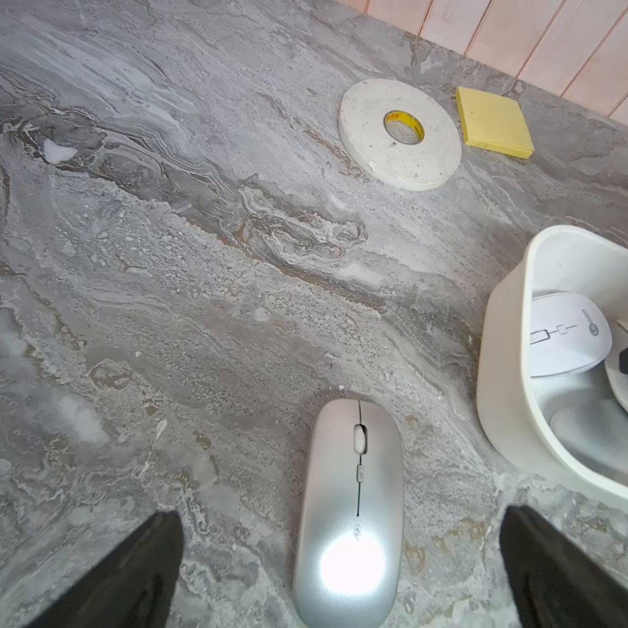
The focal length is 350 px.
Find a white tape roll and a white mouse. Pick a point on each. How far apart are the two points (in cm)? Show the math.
White tape roll: at (418, 166), depth ≈ 31.6 cm
White mouse: at (568, 328), depth ≈ 25.7 cm
Offset in the image plane ≈ 16.6 cm
Depth offset = 31.6 - 25.7 = 5.9 cm
Distance = sqrt(offset in the image plane^2 + depth offset^2) = sqrt(16.6^2 + 5.9^2) = 17.6 cm
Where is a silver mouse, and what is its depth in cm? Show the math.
Position in the image: (352, 504)
Opposite edges: (302, 510), (402, 522)
Span in pixels = sqrt((402 - 302)^2 + (522 - 510)^2) = 101 px
Physical span ≈ 5.3 cm
Depth = focal length * physical span / span in pixels = 350 * 5.3 / 101 = 18.4 cm
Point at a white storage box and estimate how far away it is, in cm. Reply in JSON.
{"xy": [572, 260], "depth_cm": 25.8}
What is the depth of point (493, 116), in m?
0.377
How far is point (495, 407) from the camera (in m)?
0.219
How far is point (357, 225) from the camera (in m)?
0.287
